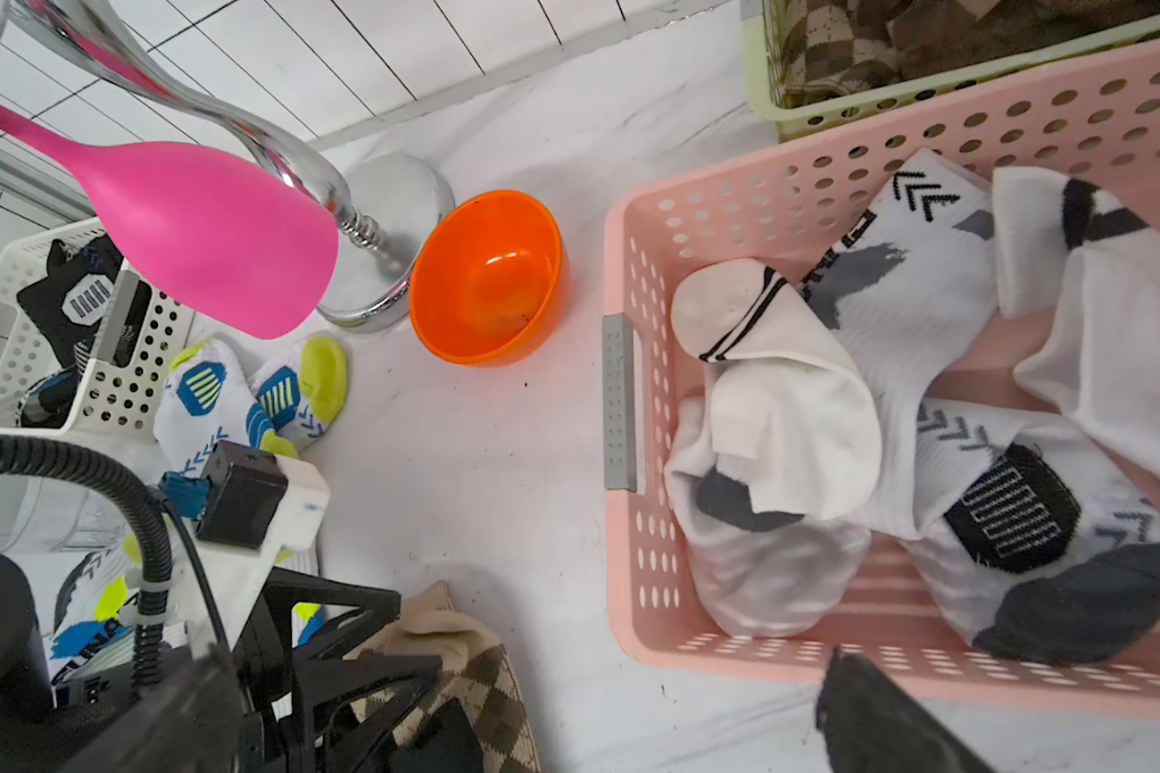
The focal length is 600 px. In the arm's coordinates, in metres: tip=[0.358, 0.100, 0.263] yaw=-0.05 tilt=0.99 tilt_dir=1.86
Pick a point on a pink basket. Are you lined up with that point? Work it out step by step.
Pink basket: at (641, 556)
Spot straight below the gripper: (719, 673)
Gap right in the image ≈ -0.031 m
Gap up in the image ≈ 0.042 m
Image right, in the arm's axes = (cos(yaw), sin(yaw)) = (cos(-0.05), sin(-0.05)) = (0.999, -0.050)
Image up, in the arm's axes = (-sin(yaw), cos(yaw)) = (0.050, 0.999)
Move = gap right × image right + gap up × image up = -0.031 × (0.999, -0.050) + 0.042 × (0.050, 0.999) = (-0.029, 0.044) m
Goal = tip + move = (0.358, 0.100) + (-0.029, 0.044) = (0.329, 0.144) m
Distance to move = √((-0.029)² + 0.044²) = 0.053 m
Lined up (within 0.02 m)? 0.053 ≥ 0.02, so no
